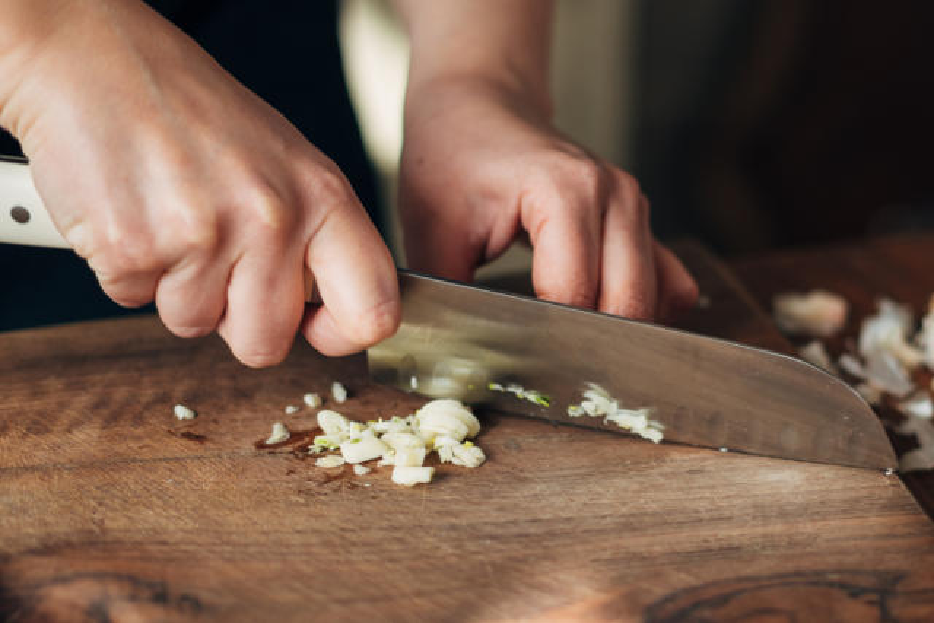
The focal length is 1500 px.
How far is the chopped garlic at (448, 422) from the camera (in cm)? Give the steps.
Opposite edges: (415, 416), (479, 422)
Actual span ~ 2.0 cm
Span in pixels = sqrt((479 - 415)**2 + (422 - 416)**2) = 64 px
Distance = focal length * actual span / span in pixels = 1500 * 2.0 / 64 = 46.9 cm
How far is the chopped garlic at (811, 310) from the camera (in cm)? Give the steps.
Opposite edges: (772, 306), (849, 315)
Actual span ~ 3.0 cm
Span in pixels = sqrt((849 - 772)**2 + (315 - 306)**2) = 78 px
Distance = focal length * actual span / span in pixels = 1500 * 3.0 / 78 = 57.7 cm
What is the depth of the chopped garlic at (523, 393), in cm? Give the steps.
Opposite edges: (489, 383), (549, 402)
Actual span ~ 2.1 cm
Span in pixels = sqrt((549 - 489)**2 + (402 - 383)**2) = 63 px
Distance = focal length * actual span / span in pixels = 1500 * 2.1 / 63 = 50.0 cm
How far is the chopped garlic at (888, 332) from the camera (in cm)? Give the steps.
Opposite edges: (859, 337), (923, 337)
Actual span ~ 2.4 cm
Span in pixels = 923 - 859 = 64 px
Distance = focal length * actual span / span in pixels = 1500 * 2.4 / 64 = 56.2 cm
